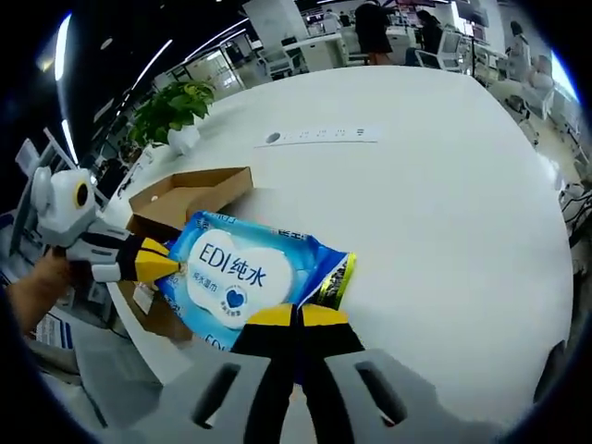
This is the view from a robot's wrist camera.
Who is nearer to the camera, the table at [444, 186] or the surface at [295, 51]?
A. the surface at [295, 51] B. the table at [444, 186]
B.
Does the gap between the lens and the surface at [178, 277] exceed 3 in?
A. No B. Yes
B.
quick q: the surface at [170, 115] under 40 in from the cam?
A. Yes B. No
A.
